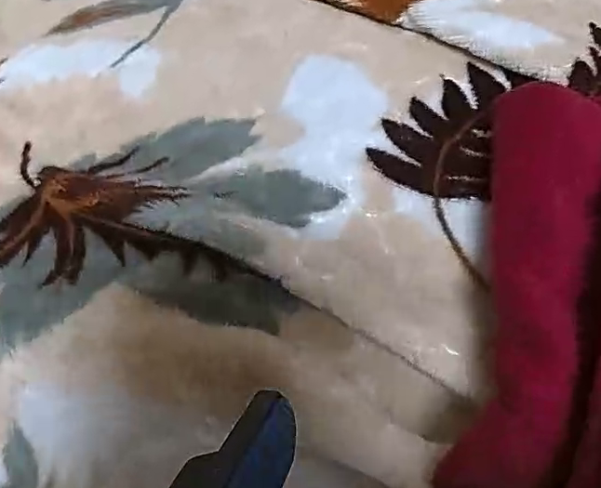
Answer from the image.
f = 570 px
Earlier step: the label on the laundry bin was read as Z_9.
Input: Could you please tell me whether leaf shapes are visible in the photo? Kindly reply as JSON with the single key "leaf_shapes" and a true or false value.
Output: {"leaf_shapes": true}
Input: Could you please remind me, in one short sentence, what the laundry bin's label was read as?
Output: The laundry bin's label was read as Z_9.
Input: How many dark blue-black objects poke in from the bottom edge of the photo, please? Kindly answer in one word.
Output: One
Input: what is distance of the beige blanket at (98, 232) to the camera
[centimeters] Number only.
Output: 20.2
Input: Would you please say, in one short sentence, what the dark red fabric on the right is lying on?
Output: The dark red fabric is lying on a beige patterned blanket.
